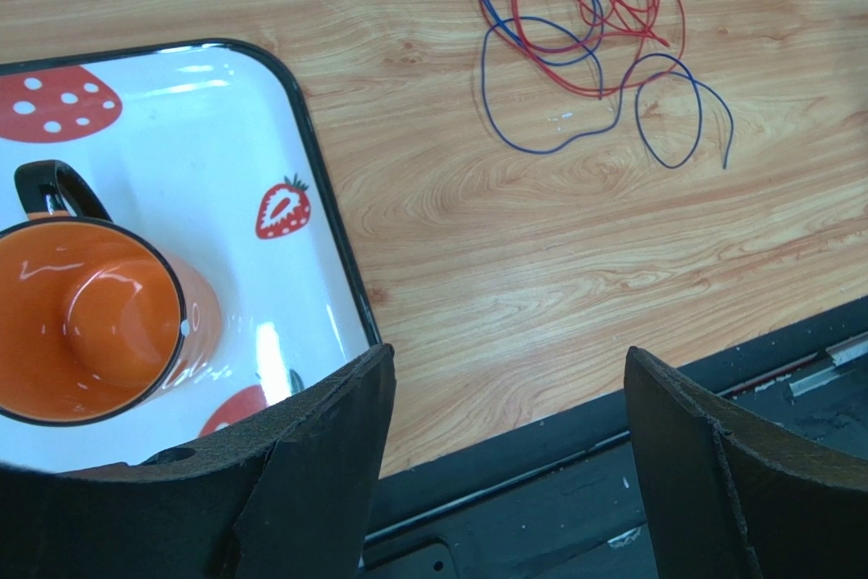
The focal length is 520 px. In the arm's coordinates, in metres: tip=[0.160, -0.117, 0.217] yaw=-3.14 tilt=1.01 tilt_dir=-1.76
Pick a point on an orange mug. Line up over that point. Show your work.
Orange mug: at (88, 319)
Spot straight below the gripper: (417, 353)
Error right in the picture ≈ -0.184 m
Error up in the picture ≈ 0.016 m
Picture right, in the arm's axes = (cos(yaw), sin(yaw)) = (cos(-3.14), sin(-3.14)) = (-1.000, -0.002)
Picture up, in the arm's axes = (-sin(yaw), cos(yaw)) = (0.002, -1.000)
Move = error right × picture right + error up × picture up = -0.184 × (-1.000, -0.002) + 0.016 × (0.002, -1.000) = (0.184, -0.016) m
Goal = tip + move = (0.160, -0.117) + (0.184, -0.016) = (0.344, -0.133) m
Length of the move = √(0.184² + (-0.016)²) = 0.185 m
Lined up already (within 0.02 m)? 0.185 ≥ 0.02, so no
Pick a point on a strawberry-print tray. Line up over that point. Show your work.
Strawberry-print tray: at (232, 145)
Spot straight below the gripper: (417, 353)
Error right in the picture ≈ -0.120 m
Error up in the picture ≈ 0.126 m
Picture right, in the arm's axes = (cos(yaw), sin(yaw)) = (cos(-3.14), sin(-3.14)) = (-1.000, -0.002)
Picture up, in the arm's axes = (-sin(yaw), cos(yaw)) = (0.002, -1.000)
Move = error right × picture right + error up × picture up = -0.120 × (-1.000, -0.002) + 0.126 × (0.002, -1.000) = (0.120, -0.126) m
Goal = tip + move = (0.160, -0.117) + (0.120, -0.126) = (0.280, -0.243) m
Length of the move = √(0.120² + (-0.126)²) = 0.174 m
Lined up already (within 0.02 m)? 0.174 ≥ 0.02, so no
